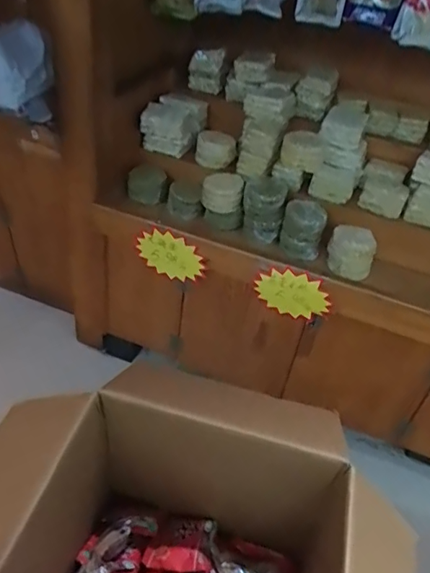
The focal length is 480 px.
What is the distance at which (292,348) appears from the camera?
141.3 centimetres

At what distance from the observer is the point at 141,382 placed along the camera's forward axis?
837 mm

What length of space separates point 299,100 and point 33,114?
0.822 m

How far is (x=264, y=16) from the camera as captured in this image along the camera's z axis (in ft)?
4.383

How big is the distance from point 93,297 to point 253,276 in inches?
27.44

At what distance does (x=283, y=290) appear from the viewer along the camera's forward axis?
127.1 cm

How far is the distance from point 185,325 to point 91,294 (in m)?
0.400

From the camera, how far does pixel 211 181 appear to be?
1.331 metres

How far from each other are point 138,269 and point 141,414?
91.4cm

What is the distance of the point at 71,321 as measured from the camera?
1.860 meters

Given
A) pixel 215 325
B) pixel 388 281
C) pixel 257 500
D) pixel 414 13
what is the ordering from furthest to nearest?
pixel 215 325, pixel 388 281, pixel 414 13, pixel 257 500

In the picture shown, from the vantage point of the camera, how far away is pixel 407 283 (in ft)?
4.437

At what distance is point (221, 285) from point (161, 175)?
380 millimetres

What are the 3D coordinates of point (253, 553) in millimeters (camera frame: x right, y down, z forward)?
(55, 383, 711)

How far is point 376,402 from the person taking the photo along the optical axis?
56.31 inches

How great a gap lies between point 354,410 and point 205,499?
91.4 centimetres

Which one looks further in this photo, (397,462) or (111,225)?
(397,462)

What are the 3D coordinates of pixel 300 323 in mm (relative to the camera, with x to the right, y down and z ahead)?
(236, 102, 1338)

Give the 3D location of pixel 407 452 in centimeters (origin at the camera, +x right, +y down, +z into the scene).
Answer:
(62.5, 53.7, 159.9)

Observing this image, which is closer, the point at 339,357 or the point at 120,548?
the point at 120,548

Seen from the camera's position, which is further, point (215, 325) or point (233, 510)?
point (215, 325)

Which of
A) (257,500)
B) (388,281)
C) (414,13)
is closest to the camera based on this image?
(257,500)

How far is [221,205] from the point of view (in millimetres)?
1337
